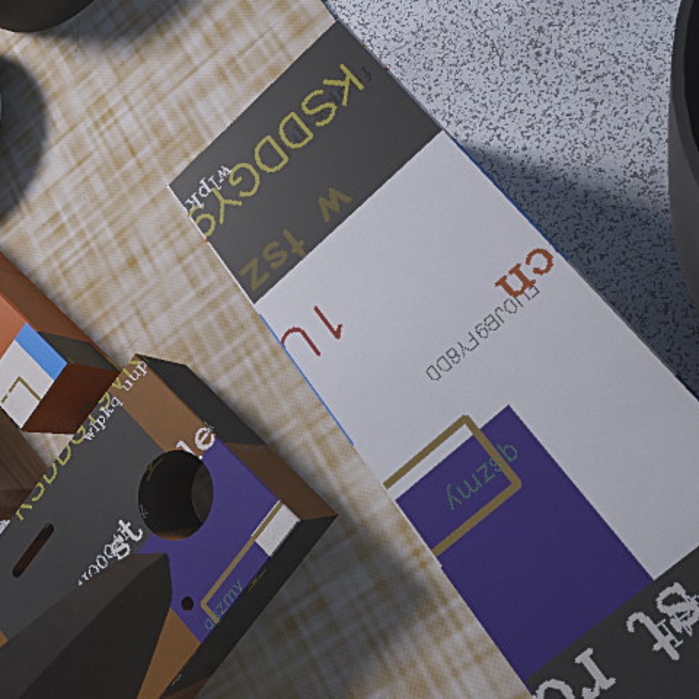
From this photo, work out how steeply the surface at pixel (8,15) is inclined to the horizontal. Roughly 90°.
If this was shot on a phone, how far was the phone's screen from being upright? Roughly 65°.
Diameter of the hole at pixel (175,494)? Roughly 3 cm.
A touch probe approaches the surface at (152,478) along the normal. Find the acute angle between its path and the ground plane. Roughly 0°.
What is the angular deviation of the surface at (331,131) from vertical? Roughly 90°.
